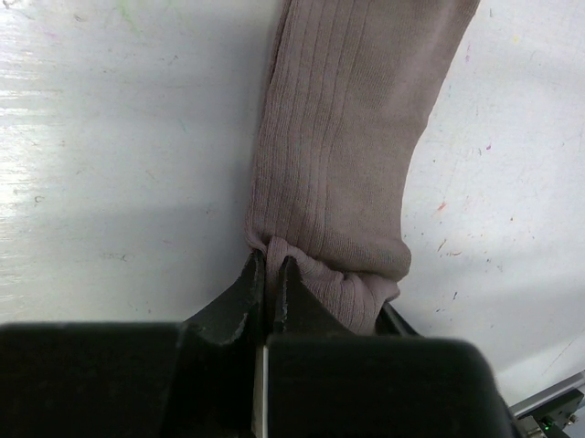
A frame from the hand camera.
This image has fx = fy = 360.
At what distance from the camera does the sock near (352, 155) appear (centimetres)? 15.3
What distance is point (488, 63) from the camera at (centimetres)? 17.2
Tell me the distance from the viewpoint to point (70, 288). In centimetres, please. 12.8
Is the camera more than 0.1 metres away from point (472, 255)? yes
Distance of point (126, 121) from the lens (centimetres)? 11.4
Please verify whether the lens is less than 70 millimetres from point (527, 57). no
